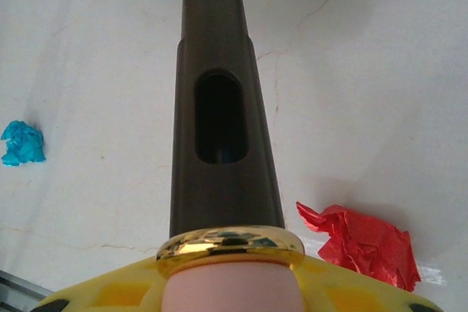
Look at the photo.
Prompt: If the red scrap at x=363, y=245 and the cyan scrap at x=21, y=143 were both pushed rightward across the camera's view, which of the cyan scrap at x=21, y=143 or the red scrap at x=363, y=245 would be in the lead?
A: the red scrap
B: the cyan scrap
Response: A: the red scrap

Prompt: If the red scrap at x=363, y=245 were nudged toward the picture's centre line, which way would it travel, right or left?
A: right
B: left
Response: B: left

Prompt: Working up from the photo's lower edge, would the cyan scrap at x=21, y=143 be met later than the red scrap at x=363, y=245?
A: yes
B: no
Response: A: yes

